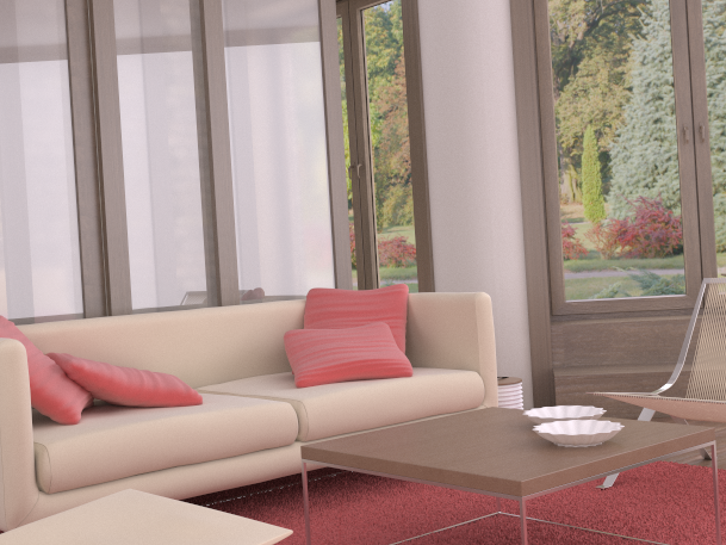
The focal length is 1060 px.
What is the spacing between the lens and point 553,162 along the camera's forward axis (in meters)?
6.36

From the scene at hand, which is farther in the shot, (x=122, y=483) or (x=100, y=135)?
(x=100, y=135)

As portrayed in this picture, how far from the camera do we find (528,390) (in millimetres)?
6078

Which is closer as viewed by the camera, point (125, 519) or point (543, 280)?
point (125, 519)

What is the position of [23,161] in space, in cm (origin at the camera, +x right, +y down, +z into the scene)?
(-141, -46, 436)

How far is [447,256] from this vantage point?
637 cm

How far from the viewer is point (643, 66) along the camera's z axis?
248 inches

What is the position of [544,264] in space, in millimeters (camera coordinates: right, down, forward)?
(1026, -48, 6015)

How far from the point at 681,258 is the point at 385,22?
2512 mm

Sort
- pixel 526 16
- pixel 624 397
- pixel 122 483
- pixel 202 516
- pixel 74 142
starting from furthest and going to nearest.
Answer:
pixel 526 16, pixel 74 142, pixel 624 397, pixel 122 483, pixel 202 516

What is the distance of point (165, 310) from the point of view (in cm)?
474

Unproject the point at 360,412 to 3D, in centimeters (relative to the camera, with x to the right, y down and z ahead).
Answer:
(-1, 53, 401)

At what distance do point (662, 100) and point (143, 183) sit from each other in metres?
3.24

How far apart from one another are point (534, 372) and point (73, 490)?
3.34 m

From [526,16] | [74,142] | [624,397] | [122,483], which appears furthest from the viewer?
[526,16]

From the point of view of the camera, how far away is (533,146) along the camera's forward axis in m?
6.01

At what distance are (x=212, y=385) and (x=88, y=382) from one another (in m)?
0.85

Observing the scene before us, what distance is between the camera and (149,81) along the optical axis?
4719 mm

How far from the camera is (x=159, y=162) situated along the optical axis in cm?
474

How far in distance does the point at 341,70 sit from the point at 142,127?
120 inches

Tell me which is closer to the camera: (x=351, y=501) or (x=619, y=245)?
(x=351, y=501)

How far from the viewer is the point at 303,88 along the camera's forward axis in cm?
523

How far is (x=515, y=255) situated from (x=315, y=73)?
1.63 meters
